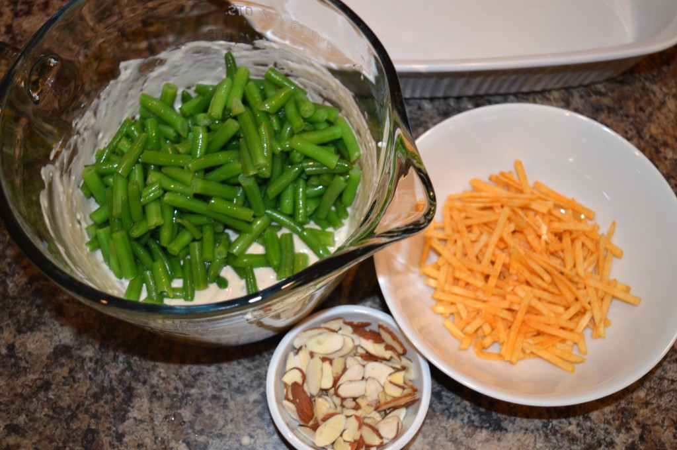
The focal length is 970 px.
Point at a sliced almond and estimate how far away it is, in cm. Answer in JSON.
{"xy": [302, 403], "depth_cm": 50.5}
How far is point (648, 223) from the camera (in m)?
0.56
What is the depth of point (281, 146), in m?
0.52
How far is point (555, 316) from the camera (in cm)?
52.8
